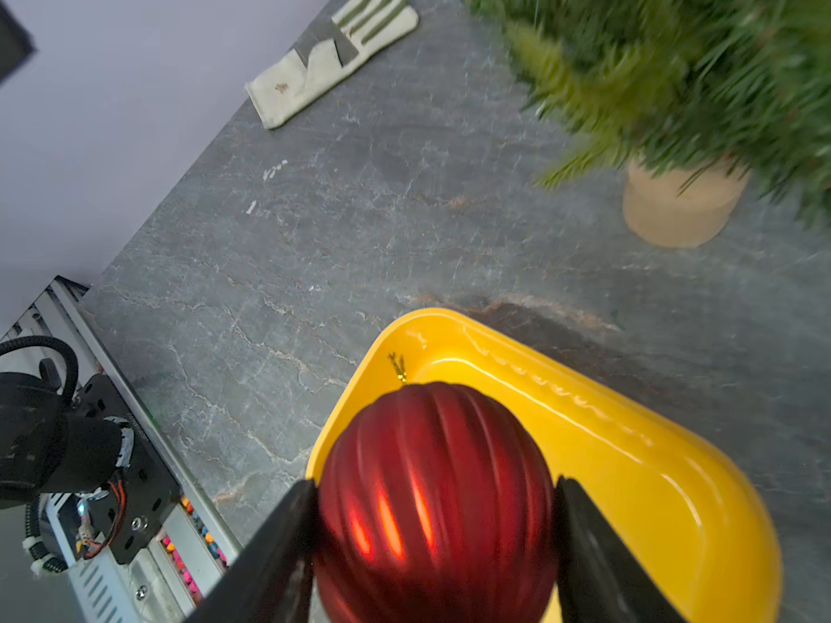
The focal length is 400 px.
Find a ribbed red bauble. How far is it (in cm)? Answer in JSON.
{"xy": [436, 560], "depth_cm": 6.9}
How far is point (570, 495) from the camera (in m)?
0.08
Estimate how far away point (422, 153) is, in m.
0.45
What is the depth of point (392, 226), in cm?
42.1
